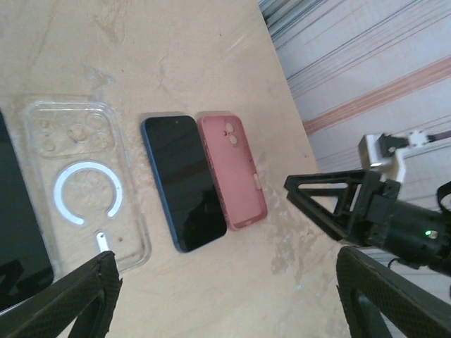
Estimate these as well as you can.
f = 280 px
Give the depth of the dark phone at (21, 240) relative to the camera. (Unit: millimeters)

193

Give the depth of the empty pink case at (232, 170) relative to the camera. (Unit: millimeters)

367

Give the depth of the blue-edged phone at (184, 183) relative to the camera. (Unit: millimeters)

299

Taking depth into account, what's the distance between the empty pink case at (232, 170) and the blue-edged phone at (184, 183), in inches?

3.5

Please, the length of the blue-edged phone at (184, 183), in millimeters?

147

